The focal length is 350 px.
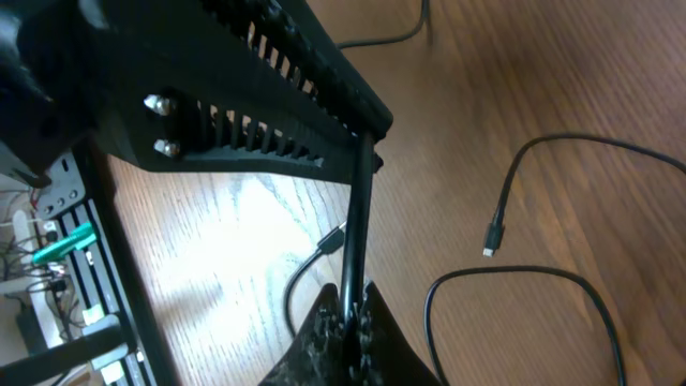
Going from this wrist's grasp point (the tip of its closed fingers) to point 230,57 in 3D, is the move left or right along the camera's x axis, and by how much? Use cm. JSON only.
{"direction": "left", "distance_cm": 2.6}

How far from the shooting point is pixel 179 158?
4.37 inches

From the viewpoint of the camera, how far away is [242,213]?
0.357 meters

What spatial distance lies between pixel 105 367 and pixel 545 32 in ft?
1.751

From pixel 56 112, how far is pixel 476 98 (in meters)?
0.299

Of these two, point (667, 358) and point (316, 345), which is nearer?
point (316, 345)

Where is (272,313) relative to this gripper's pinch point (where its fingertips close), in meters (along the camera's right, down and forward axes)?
(-0.066, 0.086, 0.248)

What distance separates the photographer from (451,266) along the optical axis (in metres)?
0.305

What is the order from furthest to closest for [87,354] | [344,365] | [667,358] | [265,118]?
[87,354] → [667,358] → [265,118] → [344,365]

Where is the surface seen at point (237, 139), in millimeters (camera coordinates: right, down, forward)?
(-32, -16, 109)

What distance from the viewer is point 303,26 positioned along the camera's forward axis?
0.100 m

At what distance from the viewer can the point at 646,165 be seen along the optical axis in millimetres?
274

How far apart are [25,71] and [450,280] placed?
30.3cm

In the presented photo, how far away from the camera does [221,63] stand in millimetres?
81

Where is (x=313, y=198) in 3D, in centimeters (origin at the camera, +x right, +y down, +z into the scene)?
(-2.5, 0.7, 34.0)

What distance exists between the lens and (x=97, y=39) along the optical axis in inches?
2.77

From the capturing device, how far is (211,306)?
36.0 cm

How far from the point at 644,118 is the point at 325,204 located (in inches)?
10.83

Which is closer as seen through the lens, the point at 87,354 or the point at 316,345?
the point at 316,345

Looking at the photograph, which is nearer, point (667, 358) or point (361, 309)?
point (361, 309)

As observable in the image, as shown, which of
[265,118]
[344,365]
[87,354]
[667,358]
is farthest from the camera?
[87,354]

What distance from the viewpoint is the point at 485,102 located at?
306 mm

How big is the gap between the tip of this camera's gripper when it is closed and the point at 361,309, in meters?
0.021

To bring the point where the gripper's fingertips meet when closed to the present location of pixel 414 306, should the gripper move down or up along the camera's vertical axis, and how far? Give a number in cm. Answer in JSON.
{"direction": "down", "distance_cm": 6.8}

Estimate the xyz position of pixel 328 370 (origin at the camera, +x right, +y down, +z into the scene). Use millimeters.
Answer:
(-2, 29, 56)

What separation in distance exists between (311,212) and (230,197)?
0.294 ft

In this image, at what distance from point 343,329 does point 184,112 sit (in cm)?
7.6
